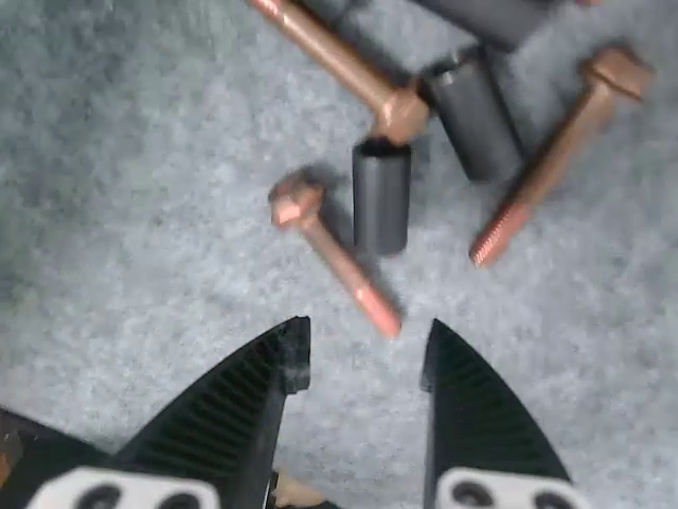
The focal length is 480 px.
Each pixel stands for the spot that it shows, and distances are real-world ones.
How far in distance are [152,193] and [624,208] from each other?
6.30 inches

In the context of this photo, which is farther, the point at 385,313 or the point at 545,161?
the point at 385,313

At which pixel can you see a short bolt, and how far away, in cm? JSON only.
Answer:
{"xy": [334, 252], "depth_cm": 16.3}

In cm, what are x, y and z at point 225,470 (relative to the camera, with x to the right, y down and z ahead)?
(-2.1, 3.7, 8.2)

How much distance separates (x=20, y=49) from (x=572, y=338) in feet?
0.708

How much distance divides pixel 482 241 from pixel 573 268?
3.9cm

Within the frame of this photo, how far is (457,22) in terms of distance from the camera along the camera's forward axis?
0.401 feet

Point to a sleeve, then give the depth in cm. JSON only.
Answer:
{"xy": [381, 197], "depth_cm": 14.5}

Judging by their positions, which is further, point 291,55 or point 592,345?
point 592,345

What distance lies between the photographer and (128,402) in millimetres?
227

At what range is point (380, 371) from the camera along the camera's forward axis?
0.687 feet

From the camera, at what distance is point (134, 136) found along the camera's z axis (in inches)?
6.06

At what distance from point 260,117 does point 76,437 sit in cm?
19.9

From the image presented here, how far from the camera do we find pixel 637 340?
0.629 ft

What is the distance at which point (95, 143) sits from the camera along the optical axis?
0.511ft

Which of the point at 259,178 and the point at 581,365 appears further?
the point at 581,365

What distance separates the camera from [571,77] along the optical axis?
0.138 metres

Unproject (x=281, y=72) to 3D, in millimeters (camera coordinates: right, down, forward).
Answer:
(-20, -54, 141)

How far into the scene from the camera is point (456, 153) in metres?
0.142
